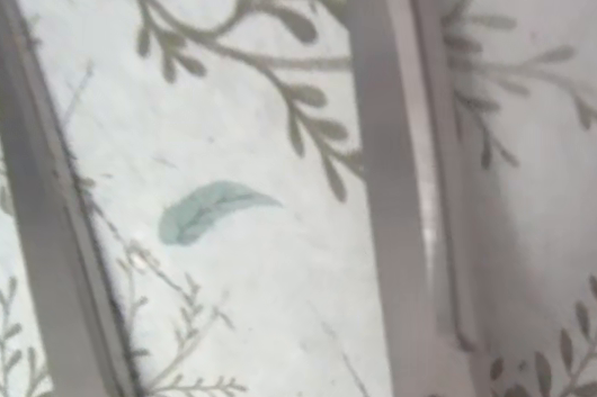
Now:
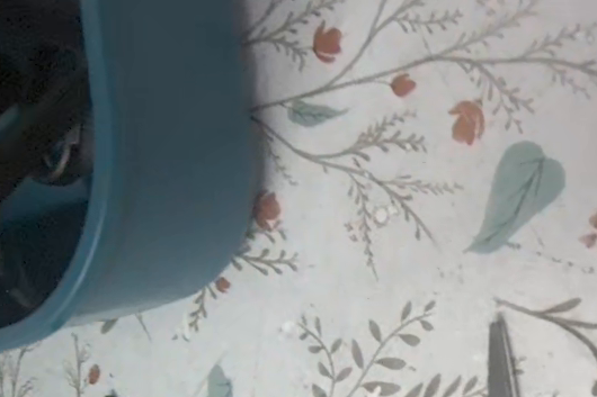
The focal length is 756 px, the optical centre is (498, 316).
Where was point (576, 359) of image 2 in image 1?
[106, 0]
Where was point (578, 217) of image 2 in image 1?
out of view
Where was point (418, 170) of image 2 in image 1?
out of view
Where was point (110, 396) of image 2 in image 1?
out of view
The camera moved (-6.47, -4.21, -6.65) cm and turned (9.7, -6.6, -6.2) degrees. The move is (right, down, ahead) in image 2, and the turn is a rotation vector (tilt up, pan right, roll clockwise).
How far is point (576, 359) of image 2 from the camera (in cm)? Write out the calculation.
Match in image 1: (106, 0)
Lens distortion: small, but non-square pixels can throw off triangulation
Depth by eye ≈ 20.1 cm
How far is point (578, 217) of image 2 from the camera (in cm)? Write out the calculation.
Match in image 1: out of view, so can't triangulate
Depth by eye ≈ 19.9 cm
